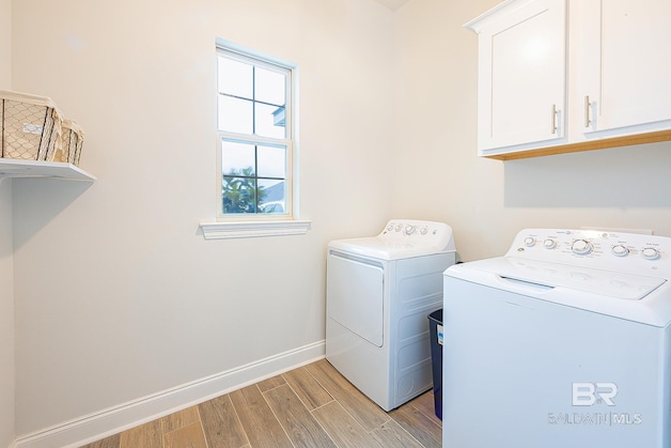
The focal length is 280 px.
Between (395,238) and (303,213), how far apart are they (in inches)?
28.7

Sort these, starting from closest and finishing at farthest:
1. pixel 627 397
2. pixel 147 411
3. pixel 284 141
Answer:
pixel 627 397 → pixel 147 411 → pixel 284 141

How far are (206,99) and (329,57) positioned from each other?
1.03m

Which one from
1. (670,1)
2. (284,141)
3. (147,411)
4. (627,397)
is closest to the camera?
(627,397)

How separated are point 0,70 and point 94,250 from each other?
82 cm

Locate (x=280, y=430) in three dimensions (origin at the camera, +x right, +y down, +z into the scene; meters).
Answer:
(-0.29, 1.09, 1.48)

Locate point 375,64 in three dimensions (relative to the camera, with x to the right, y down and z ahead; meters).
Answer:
(0.35, -1.39, 2.45)

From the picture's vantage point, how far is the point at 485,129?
1.54 meters

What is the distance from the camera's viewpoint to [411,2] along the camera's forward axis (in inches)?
92.9

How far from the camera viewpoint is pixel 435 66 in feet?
7.13

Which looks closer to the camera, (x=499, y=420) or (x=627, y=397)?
(x=627, y=397)

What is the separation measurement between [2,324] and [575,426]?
2143mm

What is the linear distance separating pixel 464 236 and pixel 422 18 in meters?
1.78

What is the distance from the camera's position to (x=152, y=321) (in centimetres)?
155

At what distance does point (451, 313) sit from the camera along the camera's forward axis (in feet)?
3.98

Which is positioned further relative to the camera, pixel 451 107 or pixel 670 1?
pixel 451 107

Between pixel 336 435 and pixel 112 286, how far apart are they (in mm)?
1385

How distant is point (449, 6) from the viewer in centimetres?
206

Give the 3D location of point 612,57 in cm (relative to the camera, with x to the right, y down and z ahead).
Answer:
(111, -67, 113)

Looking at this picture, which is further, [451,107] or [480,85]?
[451,107]

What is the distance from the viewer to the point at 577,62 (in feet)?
4.00

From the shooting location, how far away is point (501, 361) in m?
1.03

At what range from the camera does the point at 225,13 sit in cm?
171
